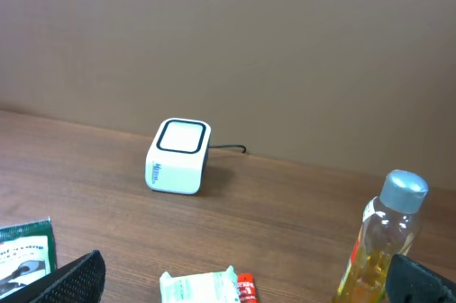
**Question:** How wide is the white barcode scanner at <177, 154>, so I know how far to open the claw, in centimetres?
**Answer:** 9.3

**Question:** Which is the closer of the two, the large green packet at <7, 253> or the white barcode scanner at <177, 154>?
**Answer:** large green packet

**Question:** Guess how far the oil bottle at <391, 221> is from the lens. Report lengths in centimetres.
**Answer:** 23.5

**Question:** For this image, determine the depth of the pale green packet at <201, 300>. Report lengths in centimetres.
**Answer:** 26.1

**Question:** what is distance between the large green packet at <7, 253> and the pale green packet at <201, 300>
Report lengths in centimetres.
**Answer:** 22.1

